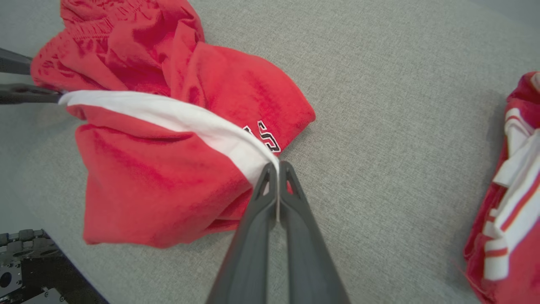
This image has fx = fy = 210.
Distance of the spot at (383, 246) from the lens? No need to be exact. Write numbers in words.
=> five inches
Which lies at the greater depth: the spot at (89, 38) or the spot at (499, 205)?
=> the spot at (89, 38)
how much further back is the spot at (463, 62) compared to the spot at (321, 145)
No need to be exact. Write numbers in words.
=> one inch
